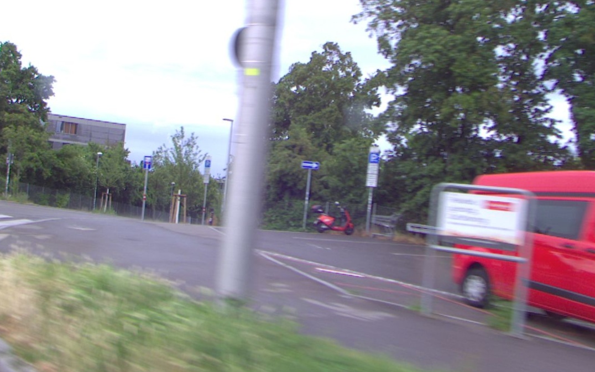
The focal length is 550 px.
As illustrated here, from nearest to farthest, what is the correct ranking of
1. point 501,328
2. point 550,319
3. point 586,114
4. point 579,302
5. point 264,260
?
1. point 501,328
2. point 579,302
3. point 550,319
4. point 264,260
5. point 586,114

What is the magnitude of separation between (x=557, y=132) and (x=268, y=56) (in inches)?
870

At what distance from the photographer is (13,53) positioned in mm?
45448

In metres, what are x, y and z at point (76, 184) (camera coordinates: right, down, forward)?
(-21.18, -0.09, 50.78)

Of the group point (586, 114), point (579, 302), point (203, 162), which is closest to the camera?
point (579, 302)

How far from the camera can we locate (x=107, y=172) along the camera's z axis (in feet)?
154

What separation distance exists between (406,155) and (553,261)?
16.7 m

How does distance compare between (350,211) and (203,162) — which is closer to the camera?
(350,211)

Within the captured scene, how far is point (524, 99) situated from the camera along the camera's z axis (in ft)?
76.2

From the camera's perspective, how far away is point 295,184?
2601cm

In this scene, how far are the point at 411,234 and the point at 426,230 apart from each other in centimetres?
78

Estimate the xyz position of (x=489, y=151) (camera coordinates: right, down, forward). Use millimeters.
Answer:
(7783, -1359, 22871)

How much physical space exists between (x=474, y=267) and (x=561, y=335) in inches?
93.2

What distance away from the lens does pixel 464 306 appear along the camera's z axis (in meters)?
9.28

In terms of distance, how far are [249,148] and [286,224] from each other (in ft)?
66.1

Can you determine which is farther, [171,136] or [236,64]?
[171,136]

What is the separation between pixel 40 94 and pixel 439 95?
123 feet

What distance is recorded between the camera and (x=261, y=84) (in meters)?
5.07

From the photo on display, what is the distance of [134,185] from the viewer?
61880 mm

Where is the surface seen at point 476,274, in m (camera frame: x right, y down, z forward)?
(3.07, 1.47, 9.60)

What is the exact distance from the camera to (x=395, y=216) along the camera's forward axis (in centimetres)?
2217

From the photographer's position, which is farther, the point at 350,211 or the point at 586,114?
the point at 350,211

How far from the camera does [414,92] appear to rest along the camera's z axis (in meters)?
21.7
